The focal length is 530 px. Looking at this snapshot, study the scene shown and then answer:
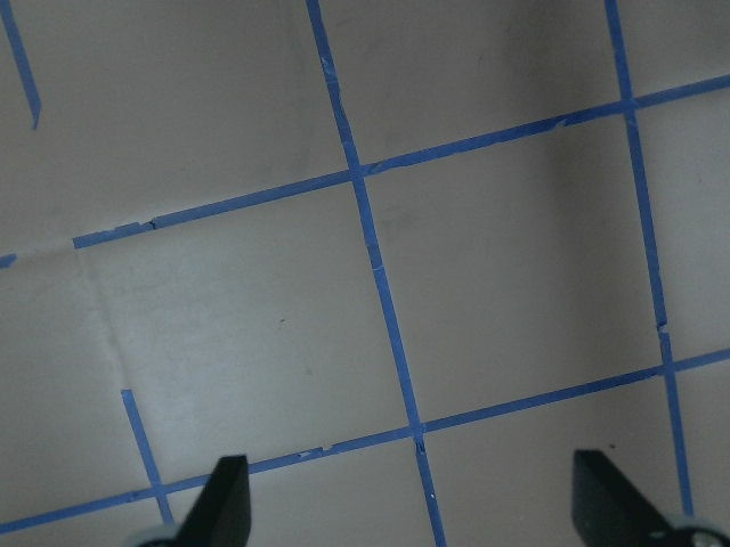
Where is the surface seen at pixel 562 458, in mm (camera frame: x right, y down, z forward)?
(183, 174, 496)

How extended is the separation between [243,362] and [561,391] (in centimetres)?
29.0

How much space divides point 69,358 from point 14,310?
0.062 metres

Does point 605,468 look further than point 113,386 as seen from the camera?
No

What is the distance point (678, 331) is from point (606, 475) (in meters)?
0.417

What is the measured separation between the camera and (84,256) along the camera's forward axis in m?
0.454

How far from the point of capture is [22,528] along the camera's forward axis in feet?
1.618

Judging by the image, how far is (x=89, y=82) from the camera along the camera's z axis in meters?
0.432

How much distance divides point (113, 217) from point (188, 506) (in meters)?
0.274

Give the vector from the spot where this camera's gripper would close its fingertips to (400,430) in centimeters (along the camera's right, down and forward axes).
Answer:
(1.9, 8.6, 32.7)

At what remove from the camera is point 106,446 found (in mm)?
482

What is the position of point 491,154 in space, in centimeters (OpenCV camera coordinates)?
(10.5, -10.1, 45.0)

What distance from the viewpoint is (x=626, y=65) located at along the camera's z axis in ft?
1.445

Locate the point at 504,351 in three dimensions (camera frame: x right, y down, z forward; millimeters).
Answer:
(124, 70, 478)

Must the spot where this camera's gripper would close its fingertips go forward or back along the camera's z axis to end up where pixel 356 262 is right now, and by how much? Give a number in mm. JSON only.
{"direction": "forward", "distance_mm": 301}

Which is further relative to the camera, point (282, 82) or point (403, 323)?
point (403, 323)

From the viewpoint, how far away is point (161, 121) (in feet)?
1.438

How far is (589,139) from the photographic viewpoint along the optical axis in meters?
0.450

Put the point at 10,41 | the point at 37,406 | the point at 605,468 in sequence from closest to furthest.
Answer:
the point at 605,468, the point at 10,41, the point at 37,406

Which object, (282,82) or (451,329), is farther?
(451,329)

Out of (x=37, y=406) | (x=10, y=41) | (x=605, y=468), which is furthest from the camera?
(x=37, y=406)

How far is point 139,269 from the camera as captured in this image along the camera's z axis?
45.7 cm

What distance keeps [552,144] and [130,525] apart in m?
0.516

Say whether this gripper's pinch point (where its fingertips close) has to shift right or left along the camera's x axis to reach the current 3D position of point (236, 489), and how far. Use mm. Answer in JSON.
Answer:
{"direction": "left", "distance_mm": 44}

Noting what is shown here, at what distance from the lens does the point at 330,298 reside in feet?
1.529

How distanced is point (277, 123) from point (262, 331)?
0.179 m

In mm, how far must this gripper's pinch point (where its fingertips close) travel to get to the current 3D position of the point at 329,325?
313
